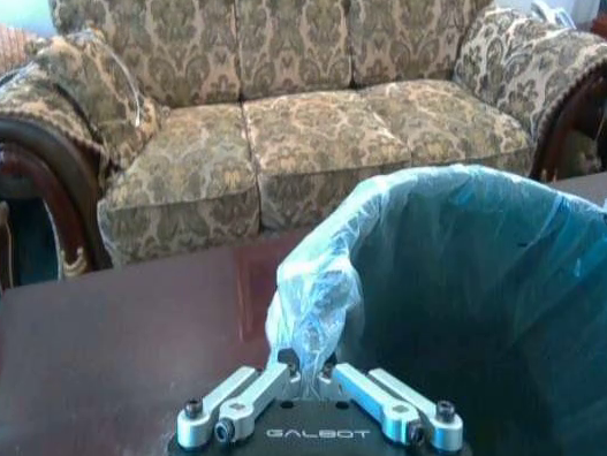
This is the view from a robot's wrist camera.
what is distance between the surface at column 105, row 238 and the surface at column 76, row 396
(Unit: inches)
27.0 inches.
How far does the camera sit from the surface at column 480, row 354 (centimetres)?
26.5 centimetres.
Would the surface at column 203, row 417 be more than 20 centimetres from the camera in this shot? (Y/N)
N.
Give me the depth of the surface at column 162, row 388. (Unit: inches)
24.8 inches.
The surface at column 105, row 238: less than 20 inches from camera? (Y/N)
N.
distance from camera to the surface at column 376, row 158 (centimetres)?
134.5 centimetres.
